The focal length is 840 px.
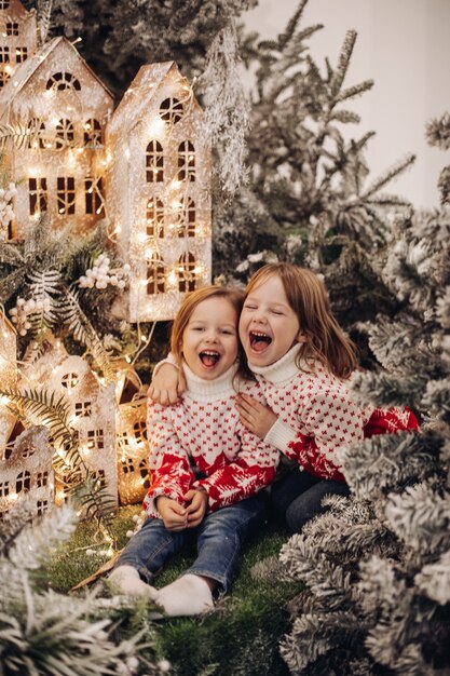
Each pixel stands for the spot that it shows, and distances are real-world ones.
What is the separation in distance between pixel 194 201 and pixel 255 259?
0.38 meters

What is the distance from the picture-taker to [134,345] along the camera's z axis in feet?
9.41

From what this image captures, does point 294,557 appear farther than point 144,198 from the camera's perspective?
No

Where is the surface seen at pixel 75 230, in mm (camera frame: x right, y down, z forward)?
(-505, -361, 2809)

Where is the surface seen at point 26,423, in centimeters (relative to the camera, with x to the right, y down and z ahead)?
(-60, 26, 252)

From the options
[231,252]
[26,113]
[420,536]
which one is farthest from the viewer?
[231,252]

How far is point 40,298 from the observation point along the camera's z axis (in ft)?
8.38

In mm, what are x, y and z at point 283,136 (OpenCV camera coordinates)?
(251, -865, 3590)

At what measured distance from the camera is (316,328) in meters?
2.63

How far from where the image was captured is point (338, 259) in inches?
129

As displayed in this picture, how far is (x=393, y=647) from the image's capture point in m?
1.71

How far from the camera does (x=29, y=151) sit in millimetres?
2658

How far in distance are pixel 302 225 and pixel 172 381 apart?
1.33m

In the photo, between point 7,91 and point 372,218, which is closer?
point 7,91

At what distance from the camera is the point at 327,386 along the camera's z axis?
2523 millimetres

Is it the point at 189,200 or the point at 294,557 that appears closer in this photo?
the point at 294,557

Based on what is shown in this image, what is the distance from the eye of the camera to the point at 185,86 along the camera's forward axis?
2.78 metres

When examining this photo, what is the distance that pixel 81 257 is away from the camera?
269cm

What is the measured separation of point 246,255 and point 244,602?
159 cm

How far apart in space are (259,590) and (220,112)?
5.07ft

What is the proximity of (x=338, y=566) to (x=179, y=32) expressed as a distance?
6.43 ft

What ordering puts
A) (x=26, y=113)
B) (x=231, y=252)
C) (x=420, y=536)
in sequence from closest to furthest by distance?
(x=420, y=536) → (x=26, y=113) → (x=231, y=252)

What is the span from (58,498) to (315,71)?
2002mm
